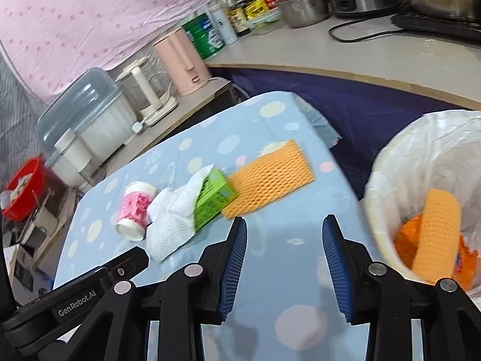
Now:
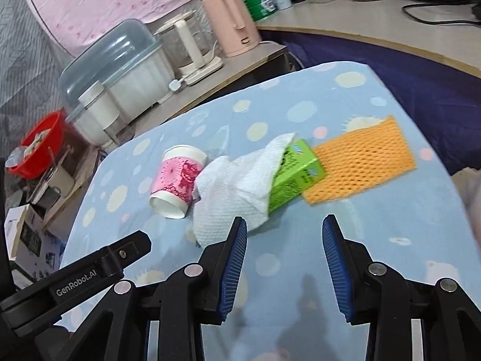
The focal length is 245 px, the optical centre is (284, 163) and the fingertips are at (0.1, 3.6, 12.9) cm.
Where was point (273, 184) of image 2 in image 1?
[196, 206]
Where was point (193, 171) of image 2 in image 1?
[146, 202]
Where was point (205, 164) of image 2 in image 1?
[155, 195]
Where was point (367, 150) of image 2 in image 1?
[268, 171]
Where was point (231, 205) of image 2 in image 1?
[170, 224]
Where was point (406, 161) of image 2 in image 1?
[303, 175]
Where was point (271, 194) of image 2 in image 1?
[195, 213]
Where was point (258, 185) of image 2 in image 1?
[185, 207]
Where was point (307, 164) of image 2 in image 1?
[219, 187]
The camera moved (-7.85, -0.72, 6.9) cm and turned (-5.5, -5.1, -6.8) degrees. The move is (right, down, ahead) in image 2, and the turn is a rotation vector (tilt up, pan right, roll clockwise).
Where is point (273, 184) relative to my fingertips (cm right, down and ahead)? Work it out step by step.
Same point in image 1: (196, 206)
Lens distortion: too large to triangulate
Depth ≈ 23.8 cm
Right of the camera = (x - centre x) · depth / focal length = (273 - 284) · 23.8 / 245 = -1.1 cm
Down from the camera = (y - centre y) · depth / focal length = (184 - 163) · 23.8 / 245 = 2.0 cm
Offset = (right, down, depth) - fingertips = (-1.1, 2.0, 23.8) - (0.1, 3.6, 12.9) = (-1.2, -1.6, 10.9) cm
Between the fingers? no
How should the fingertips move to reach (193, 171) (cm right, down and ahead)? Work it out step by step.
Same point in image 1: (146, 202)
Lens distortion: too large to triangulate
Depth ≈ 29.5 cm
Right of the camera ≈ -11.4 cm
Down from the camera ≈ 1.0 cm
Offset = (right, down, depth) - fingertips = (-11.4, 1.0, 29.5) - (0.1, 3.6, 12.9) = (-11.5, -2.6, 16.6) cm
Between the fingers? no
